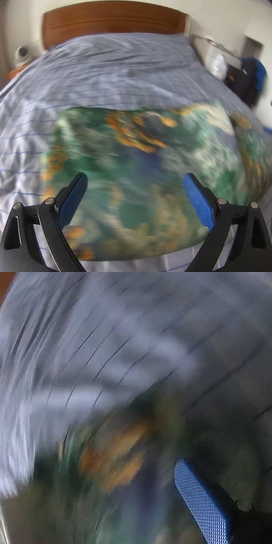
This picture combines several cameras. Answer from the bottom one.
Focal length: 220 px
**Next: depth of the spot at pixel (x=53, y=352) minus depth of the bedsheet located at (x=185, y=293). Answer in centimeters. Number only.**
27.7

**What's the z-distance of the spot at pixel (x=63, y=352) from the camera? Answer in centimeters. Number only.**
50.7

**The spot at pixel (x=231, y=483) — depth? Answer in centimeters. Number only.**
18.3

**What distance is there between the bedsheet located at (x=185, y=293) and the spot at pixel (x=157, y=365)? Answer in centimeters. Number only.**
11.1

**Between the spot at pixel (x=254, y=418) and the spot at pixel (x=157, y=365), which is nearer the lens?**
spot at pixel (x=254, y=418)

**i need the depth for the spot at pixel (x=181, y=489)
Answer in centimeters. Number only.**
10.3

**Camera-to-spot at pixel (x=204, y=443) range? Answer in centimeters. Number only.**
21.4

**Give the 3D distance separating the spot at pixel (x=254, y=418) and the spot at pixel (x=63, y=352). Answer in centimeters. Number only.**
45.9

